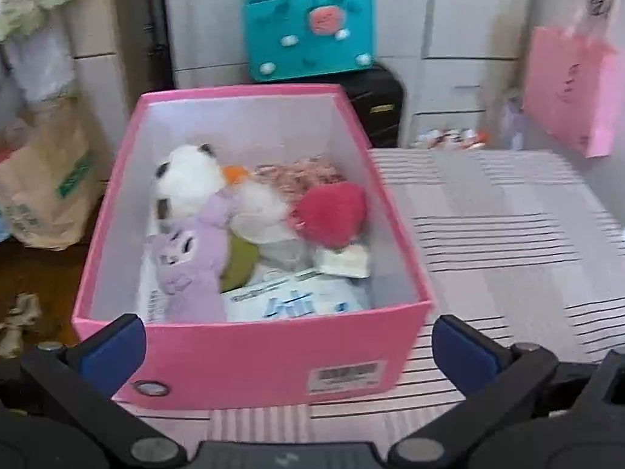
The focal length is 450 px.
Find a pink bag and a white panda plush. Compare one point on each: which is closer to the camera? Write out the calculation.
Pink bag: pixel (576, 87), depth ≈ 90.4 cm
White panda plush: pixel (189, 177), depth ≈ 39.8 cm
Depths: 39.8 < 90.4
Answer: white panda plush
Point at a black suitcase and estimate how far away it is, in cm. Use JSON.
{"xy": [377, 96], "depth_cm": 102.2}
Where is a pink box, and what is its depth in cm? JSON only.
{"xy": [259, 363], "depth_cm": 25.8}
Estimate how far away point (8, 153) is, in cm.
99.3
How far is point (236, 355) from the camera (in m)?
0.250
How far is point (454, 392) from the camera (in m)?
0.309
